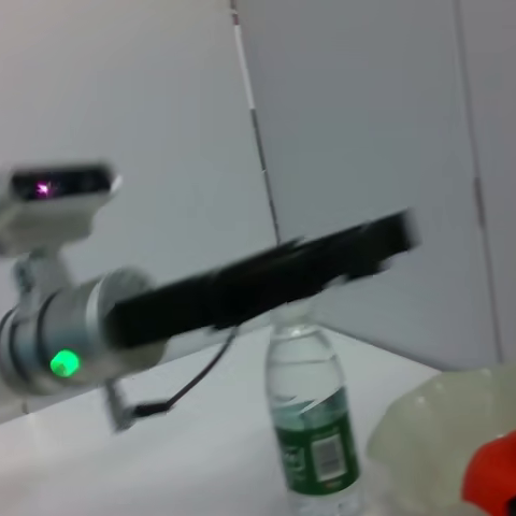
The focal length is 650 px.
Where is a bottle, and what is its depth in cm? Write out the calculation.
Pixel: (305, 384)
Opposite edges: (272, 418), (347, 405)
Apparent size = √((347 - 272)² + (418 - 405)²) = 76 px
Real size ≈ 5.6 cm
Distance from the camera = focal length · real size / apparent size = 650 · 5.6 / 76 = 47.9 cm
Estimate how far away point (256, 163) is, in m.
0.94
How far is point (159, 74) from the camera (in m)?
0.87
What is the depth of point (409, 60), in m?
0.63
